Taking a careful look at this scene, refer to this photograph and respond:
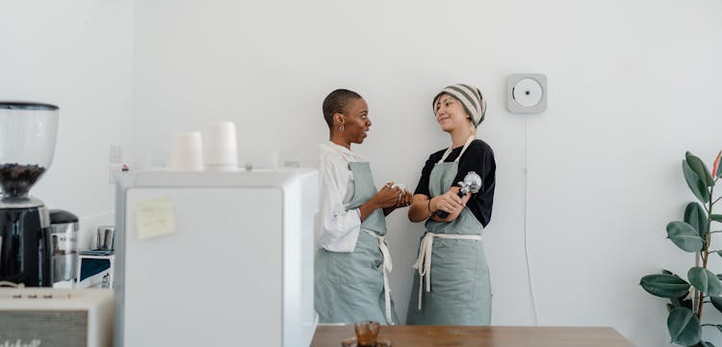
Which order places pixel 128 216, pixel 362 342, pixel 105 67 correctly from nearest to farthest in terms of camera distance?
1. pixel 128 216
2. pixel 362 342
3. pixel 105 67

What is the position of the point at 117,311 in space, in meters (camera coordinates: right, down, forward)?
(-0.45, 0.26, 1.03)

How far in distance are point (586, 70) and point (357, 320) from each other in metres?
1.62

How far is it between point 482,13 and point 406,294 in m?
1.43

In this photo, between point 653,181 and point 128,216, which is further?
point 653,181

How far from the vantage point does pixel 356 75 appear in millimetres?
2742

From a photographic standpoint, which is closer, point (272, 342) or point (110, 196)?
point (272, 342)

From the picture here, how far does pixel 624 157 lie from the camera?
270 centimetres

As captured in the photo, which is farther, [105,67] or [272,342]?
[105,67]

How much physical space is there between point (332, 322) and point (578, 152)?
144 cm

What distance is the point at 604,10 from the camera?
2703 millimetres

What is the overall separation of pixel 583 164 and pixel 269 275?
7.00ft

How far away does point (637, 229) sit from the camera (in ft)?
8.86

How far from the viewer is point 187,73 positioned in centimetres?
278

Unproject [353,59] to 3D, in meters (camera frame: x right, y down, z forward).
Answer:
(-0.04, -0.57, 2.74)

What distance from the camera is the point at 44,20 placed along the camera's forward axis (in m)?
1.95

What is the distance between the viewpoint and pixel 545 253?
2.73 meters

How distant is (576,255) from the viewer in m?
2.72

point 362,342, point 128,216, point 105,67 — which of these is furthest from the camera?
point 105,67

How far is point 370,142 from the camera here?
8.99ft

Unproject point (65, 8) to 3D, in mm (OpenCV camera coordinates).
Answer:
(-1115, -624, 2090)

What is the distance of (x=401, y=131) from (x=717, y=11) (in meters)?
1.63

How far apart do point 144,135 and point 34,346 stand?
191 centimetres
